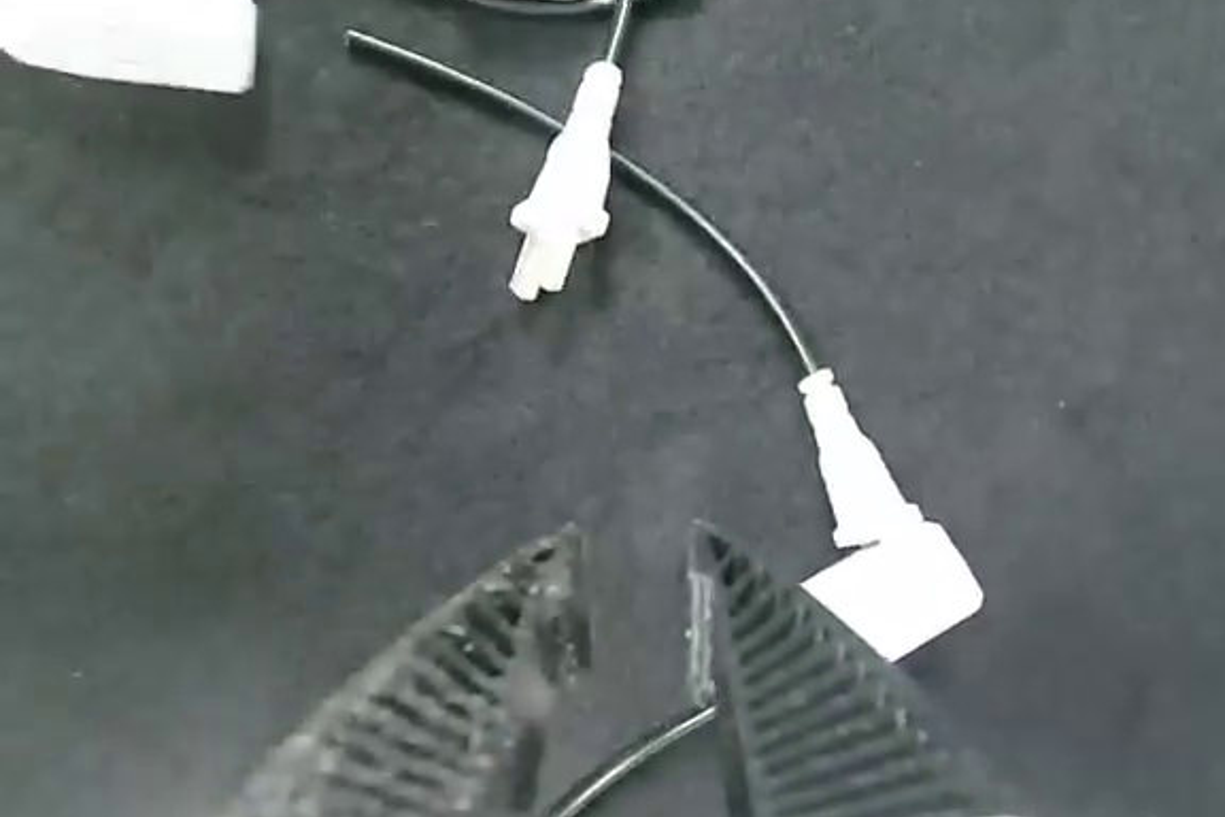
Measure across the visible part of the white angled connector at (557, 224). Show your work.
Physical size ≈ 4.3 cm
Opposite edges: (521, 296), (613, 116)
Size in the image = sqrt((613 - 521)^2 + (296 - 116)^2) = 202 px
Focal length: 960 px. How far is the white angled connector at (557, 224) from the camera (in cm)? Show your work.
Distance = focal length * physical size / size in the image = 960 * 4.3 / 202 = 20.4 cm
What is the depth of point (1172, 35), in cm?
24.0
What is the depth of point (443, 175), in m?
0.21
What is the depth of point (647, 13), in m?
0.22
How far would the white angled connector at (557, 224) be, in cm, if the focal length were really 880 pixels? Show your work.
Distance = focal length * physical size / size in the image = 880 * 4.3 / 202 = 18.7 cm
